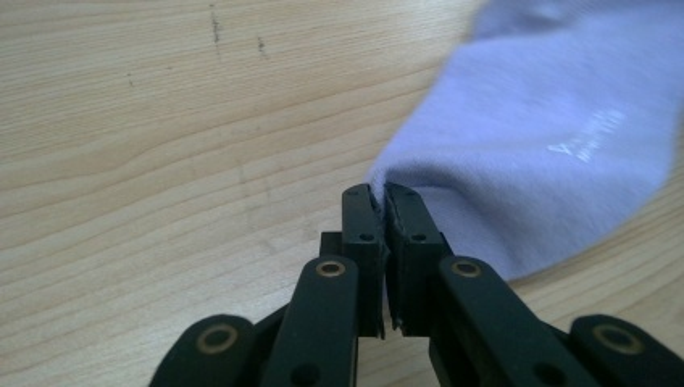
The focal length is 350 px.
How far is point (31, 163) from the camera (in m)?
0.145
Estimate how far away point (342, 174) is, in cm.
14.3
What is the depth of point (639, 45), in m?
0.167
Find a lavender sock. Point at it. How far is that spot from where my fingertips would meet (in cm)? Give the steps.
Where the fingertips would meet: pixel (373, 199), depth ≈ 11.2 cm
Lavender sock: pixel (531, 149), depth ≈ 12.4 cm
Forward = object depth − fingertip depth = 12.4 − 11.2 = 1.2 cm
Right of the fingertips ≈ 5.7 cm
Down from the fingertips ≈ -1.8 cm
Total distance = √(forward² + right² + down²) = √(1.2² + 5.7² + (-1.8)²) = 6.1 cm
